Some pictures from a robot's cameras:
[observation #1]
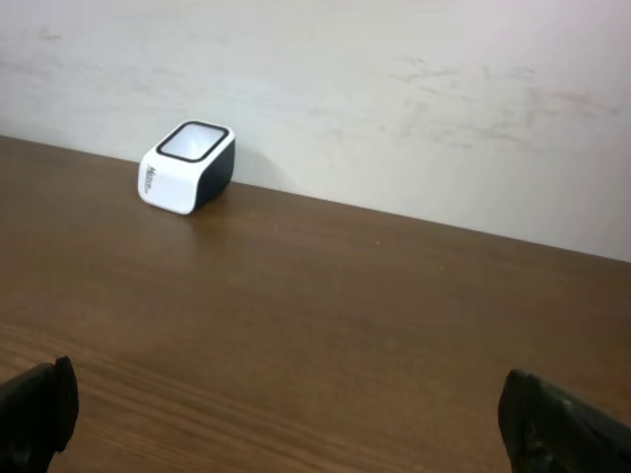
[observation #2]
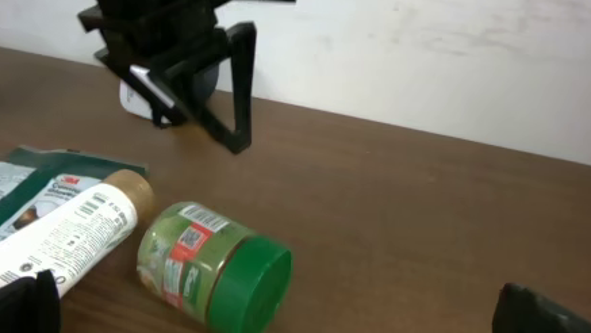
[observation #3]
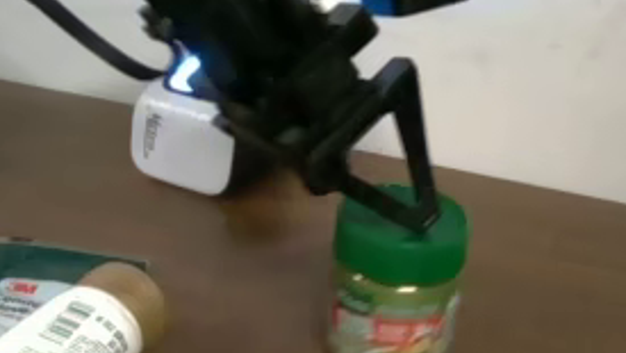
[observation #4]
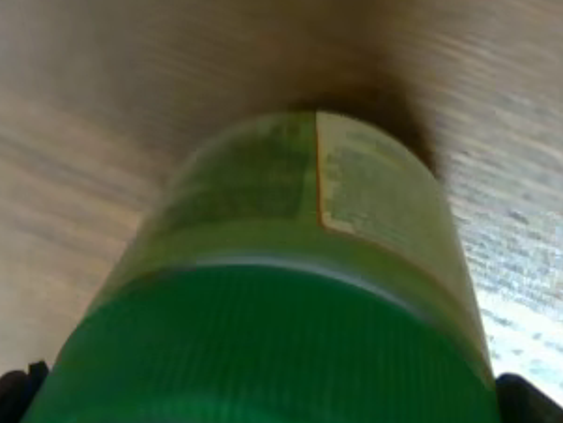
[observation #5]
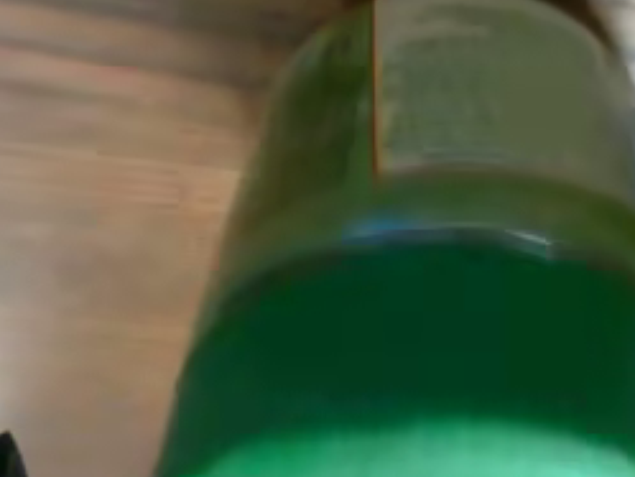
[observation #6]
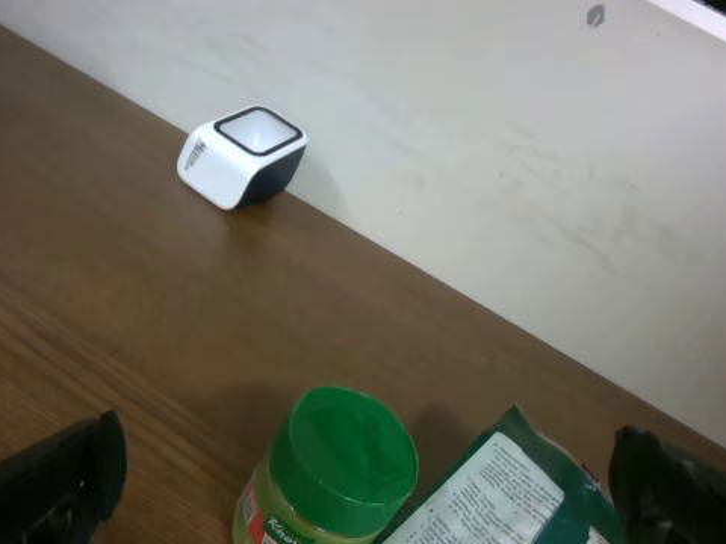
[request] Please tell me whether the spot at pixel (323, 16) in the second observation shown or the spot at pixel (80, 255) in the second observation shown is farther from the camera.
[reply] spot at pixel (323, 16) in the second observation shown
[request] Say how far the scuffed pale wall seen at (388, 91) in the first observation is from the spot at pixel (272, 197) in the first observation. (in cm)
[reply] 21.5
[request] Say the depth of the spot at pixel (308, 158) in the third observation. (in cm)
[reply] 29.4
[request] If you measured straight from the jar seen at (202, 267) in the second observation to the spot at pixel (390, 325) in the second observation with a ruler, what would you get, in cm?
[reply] 14.5
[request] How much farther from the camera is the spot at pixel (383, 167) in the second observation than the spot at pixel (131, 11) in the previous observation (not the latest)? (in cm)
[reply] 37.7
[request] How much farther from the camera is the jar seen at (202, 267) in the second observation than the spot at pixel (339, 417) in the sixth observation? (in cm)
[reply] 3.5
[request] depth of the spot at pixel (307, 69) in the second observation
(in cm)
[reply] 61.5
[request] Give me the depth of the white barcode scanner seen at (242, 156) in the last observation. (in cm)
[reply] 50.9
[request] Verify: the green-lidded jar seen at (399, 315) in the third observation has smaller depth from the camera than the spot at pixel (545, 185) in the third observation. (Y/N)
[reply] Y.
